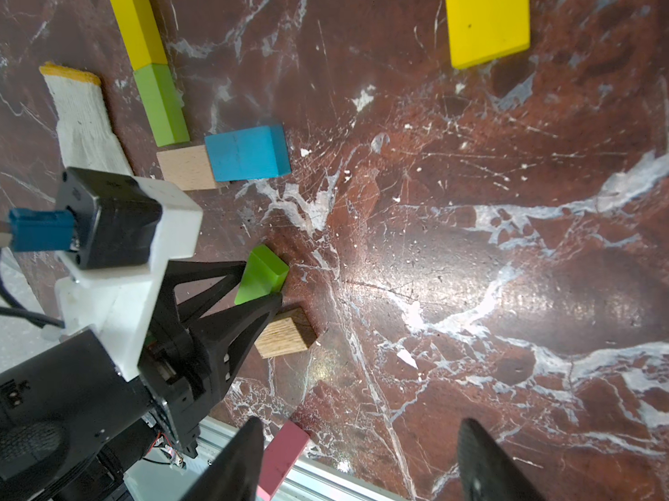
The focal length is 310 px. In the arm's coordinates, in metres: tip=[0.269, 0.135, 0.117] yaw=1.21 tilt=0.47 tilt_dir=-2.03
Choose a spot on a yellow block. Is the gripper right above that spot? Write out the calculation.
Yellow block: at (486, 4)
Spot straight below the gripper: (445, 272)
Gap right in the picture ≈ 0.006 m
Gap up in the picture ≈ 0.120 m
Picture right, in the arm's axes = (cos(yaw), sin(yaw)) = (cos(1.21), sin(1.21)) = (0.353, 0.936)
Picture up, in the arm's axes = (-sin(yaw), cos(yaw)) = (-0.936, 0.353)
Move = gap right × picture right + gap up × picture up = 0.006 × (0.353, 0.936) + 0.120 × (-0.936, 0.353) = (-0.110, 0.048) m
Target = tip + move = (0.269, 0.135) + (-0.110, 0.048) = (0.159, 0.183) m
Distance to move = √((-0.110)² + 0.048²) = 0.120 m
Lined up (within 0.02 m)? 0.120 ≥ 0.02, so no
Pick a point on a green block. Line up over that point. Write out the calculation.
Green block: at (153, 80)
Spot straight below the gripper: (445, 272)
Gap right in the picture ≈ -0.214 m
Gap up in the picture ≈ 0.101 m
Picture right, in the arm's axes = (cos(yaw), sin(yaw)) = (cos(1.21), sin(1.21)) = (0.353, 0.936)
Picture up, in the arm's axes = (-sin(yaw), cos(yaw)) = (-0.936, 0.353)
Move = gap right × picture right + gap up × picture up = -0.214 × (0.353, 0.936) + 0.101 × (-0.936, 0.353) = (-0.170, -0.165) m
Target = tip + move = (0.269, 0.135) + (-0.170, -0.165) = (0.099, -0.030) m
Distance to move = √((-0.170)² + (-0.165)²) = 0.237 m
Lined up to begin with (within 0.02 m)? 0.237 ≥ 0.02, so no
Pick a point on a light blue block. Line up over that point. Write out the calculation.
Light blue block: at (245, 154)
Spot straight below the gripper: (445, 272)
Gap right in the picture ≈ -0.133 m
Gap up in the picture ≈ 0.058 m
Picture right, in the arm's axes = (cos(yaw), sin(yaw)) = (cos(1.21), sin(1.21)) = (0.353, 0.936)
Picture up, in the arm's axes = (-sin(yaw), cos(yaw)) = (-0.936, 0.353)
Move = gap right × picture right + gap up × picture up = -0.133 × (0.353, 0.936) + 0.058 × (-0.936, 0.353) = (-0.101, -0.104) m
Target = tip + move = (0.269, 0.135) + (-0.101, -0.104) = (0.168, 0.031) m
Distance to move = √((-0.101)² + (-0.104)²) = 0.145 m
Lined up to begin with (within 0.02 m)? 0.145 ≥ 0.02, so no
